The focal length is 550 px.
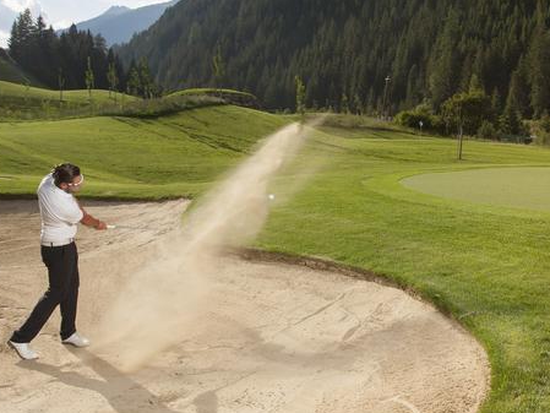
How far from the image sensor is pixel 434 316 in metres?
9.97

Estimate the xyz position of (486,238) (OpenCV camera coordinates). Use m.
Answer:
(5.00, 0.72, 12.85)

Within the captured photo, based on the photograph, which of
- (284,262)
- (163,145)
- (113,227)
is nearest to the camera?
(284,262)

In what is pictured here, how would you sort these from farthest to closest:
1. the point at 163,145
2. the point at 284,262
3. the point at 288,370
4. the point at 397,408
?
the point at 163,145
the point at 284,262
the point at 288,370
the point at 397,408

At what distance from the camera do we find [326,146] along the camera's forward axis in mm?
69074

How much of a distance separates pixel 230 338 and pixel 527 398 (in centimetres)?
534

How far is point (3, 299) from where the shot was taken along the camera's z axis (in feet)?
40.3

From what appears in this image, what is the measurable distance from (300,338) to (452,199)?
403 inches

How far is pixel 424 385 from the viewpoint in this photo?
7843 mm

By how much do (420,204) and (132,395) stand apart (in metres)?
11.3

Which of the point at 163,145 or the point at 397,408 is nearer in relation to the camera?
the point at 397,408

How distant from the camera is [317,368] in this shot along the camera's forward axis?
8922mm

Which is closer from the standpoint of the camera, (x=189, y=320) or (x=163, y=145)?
(x=189, y=320)

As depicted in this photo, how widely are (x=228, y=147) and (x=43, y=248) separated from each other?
187ft

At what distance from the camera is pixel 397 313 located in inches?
411

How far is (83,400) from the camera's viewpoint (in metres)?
8.08

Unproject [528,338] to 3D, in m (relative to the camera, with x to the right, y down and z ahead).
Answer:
(3.70, 1.90, 8.04)

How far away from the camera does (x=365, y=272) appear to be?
12206 millimetres

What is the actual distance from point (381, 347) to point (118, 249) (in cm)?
939

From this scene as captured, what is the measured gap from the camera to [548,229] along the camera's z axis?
42.0 feet

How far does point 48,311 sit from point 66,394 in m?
1.72

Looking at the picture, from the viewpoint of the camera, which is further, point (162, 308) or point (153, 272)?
point (153, 272)

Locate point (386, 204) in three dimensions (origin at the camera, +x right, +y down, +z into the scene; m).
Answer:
(3.57, -0.12, 17.41)
